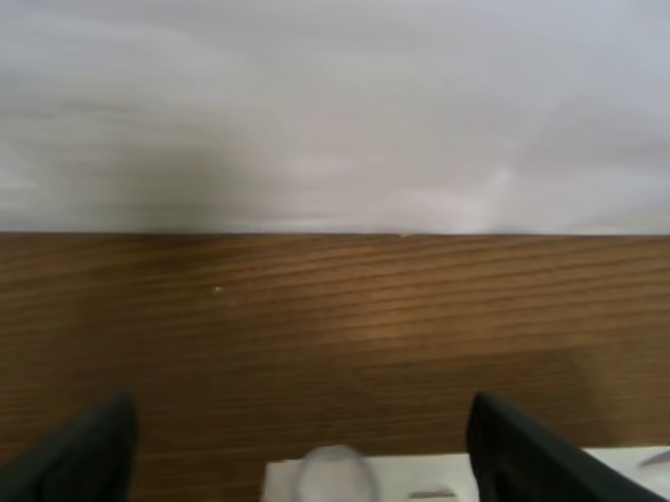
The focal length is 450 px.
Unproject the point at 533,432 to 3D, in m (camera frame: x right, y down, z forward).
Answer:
(0.033, 0.031, 0.078)

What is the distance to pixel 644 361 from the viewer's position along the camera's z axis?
0.885 feet

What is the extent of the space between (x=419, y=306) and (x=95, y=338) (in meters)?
0.177

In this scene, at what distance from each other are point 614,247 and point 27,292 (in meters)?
0.364

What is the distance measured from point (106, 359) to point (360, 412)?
13.0 cm

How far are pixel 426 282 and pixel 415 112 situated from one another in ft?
0.349

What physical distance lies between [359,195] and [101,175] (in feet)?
0.451

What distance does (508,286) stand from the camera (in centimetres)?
28.4

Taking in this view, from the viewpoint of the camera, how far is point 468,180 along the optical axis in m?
0.257

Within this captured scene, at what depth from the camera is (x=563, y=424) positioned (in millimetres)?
240

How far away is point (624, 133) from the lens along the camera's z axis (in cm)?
24.0

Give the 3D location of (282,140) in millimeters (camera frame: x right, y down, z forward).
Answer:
(-26, -53, 216)

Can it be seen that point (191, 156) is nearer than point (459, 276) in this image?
Yes

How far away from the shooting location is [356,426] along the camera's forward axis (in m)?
0.222

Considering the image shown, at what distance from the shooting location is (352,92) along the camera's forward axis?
0.198m

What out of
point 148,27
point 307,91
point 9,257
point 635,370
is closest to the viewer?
point 148,27

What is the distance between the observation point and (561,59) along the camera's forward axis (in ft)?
0.648

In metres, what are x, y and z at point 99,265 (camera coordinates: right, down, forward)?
(-0.134, 0.008, 0.247)

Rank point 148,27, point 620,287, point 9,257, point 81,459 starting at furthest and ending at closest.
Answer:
point 620,287
point 9,257
point 148,27
point 81,459

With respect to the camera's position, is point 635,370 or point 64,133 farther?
point 635,370

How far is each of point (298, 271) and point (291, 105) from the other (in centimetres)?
10.1

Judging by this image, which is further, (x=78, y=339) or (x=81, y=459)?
(x=78, y=339)

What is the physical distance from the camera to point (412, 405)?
232 mm
